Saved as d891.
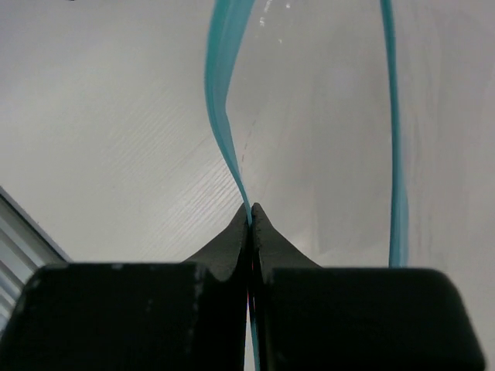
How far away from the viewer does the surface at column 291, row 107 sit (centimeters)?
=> 32.3
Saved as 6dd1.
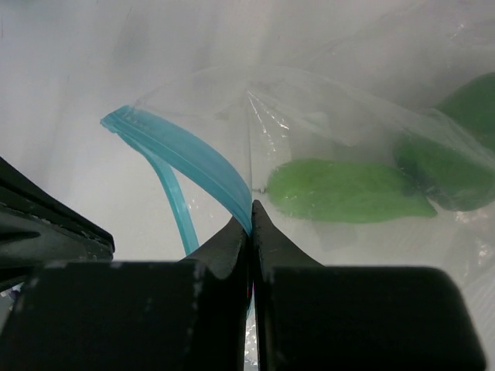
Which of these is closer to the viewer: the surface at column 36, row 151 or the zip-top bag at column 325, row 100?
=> zip-top bag at column 325, row 100
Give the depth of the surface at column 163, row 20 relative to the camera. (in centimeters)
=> 32.9
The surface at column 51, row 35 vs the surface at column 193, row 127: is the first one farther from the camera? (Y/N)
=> Y.
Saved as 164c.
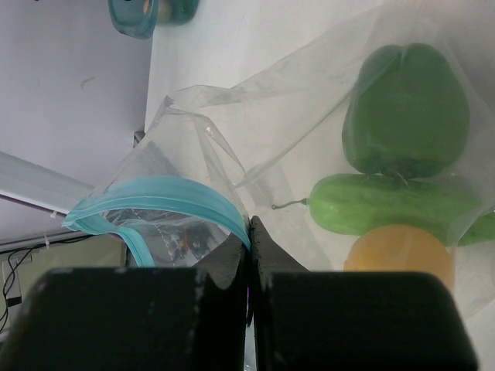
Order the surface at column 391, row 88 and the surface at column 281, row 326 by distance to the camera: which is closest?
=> surface at column 281, row 326
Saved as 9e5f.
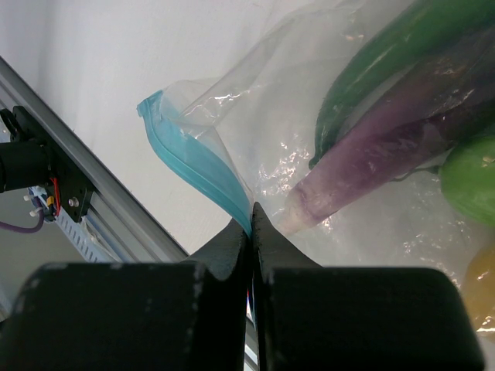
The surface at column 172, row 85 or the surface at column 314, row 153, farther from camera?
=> surface at column 172, row 85
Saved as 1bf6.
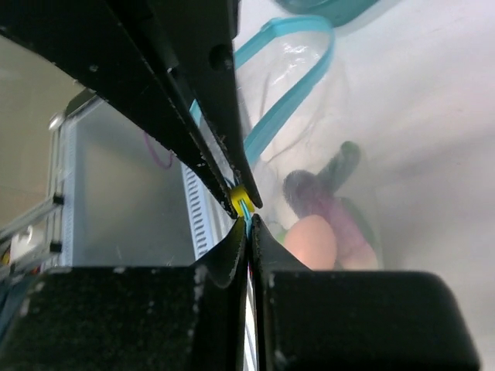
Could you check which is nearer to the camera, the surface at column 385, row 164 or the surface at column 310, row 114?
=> surface at column 385, row 164
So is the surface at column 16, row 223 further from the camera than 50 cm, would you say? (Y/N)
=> Y.
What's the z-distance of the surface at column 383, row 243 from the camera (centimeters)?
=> 36.6
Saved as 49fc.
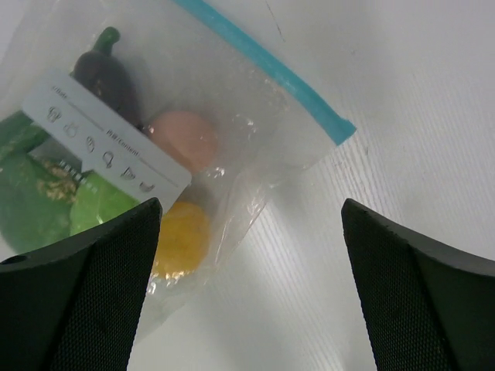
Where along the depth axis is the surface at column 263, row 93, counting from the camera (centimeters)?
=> 28.0
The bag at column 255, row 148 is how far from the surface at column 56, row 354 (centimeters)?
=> 23.6
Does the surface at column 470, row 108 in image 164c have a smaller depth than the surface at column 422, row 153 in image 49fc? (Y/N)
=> Y.
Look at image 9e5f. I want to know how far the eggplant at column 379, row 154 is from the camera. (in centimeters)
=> 17.4
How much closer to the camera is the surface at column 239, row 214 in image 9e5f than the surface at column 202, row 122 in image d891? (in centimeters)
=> 19.7
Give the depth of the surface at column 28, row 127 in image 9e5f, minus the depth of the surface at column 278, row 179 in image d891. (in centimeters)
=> 7.9
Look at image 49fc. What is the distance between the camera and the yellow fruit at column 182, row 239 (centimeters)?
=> 24.4
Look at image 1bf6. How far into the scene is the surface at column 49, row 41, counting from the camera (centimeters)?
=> 6.3
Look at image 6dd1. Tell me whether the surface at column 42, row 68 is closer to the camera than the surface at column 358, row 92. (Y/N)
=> N.
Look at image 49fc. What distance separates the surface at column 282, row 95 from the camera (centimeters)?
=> 27.8
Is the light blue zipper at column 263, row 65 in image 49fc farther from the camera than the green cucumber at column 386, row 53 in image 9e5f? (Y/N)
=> Y.
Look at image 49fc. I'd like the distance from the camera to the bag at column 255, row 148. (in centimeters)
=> 28.6
